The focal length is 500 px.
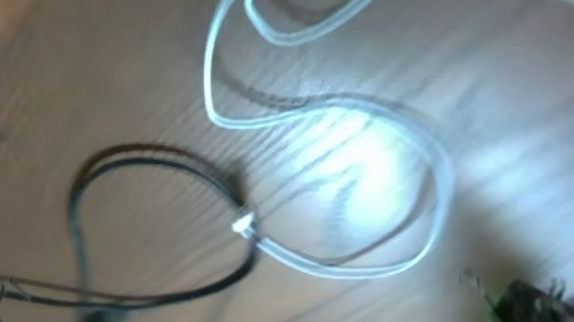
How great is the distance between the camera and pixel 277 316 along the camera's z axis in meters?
0.337

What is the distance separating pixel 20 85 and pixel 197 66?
93 mm

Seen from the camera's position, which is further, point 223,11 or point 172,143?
point 172,143

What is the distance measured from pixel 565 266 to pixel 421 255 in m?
0.086

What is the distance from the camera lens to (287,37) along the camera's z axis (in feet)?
0.771

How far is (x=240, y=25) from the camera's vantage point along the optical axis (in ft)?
0.758

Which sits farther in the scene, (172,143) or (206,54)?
(172,143)

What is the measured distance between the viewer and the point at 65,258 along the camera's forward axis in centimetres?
30.6

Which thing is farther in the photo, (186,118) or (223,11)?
(186,118)

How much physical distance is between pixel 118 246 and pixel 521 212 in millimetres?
236

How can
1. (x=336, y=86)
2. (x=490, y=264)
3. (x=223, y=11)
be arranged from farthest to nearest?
(x=490, y=264) > (x=336, y=86) > (x=223, y=11)

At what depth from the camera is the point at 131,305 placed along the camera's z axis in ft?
1.082

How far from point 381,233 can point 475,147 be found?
72 millimetres

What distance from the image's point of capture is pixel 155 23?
229mm

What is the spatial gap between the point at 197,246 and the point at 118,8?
0.148 meters

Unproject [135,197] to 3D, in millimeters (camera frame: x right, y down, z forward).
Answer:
(-88, 21, 282)

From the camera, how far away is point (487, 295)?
1.075 ft

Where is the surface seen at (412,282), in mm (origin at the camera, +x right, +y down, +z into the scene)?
(77, 76, 321)

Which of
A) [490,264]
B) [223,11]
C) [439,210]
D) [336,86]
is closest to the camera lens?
[223,11]

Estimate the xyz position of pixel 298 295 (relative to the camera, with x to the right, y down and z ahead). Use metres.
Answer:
(0.007, 0.087, 0.326)

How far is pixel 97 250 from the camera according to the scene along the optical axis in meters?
0.303

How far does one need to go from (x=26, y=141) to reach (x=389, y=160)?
0.198m

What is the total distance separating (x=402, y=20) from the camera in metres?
0.232
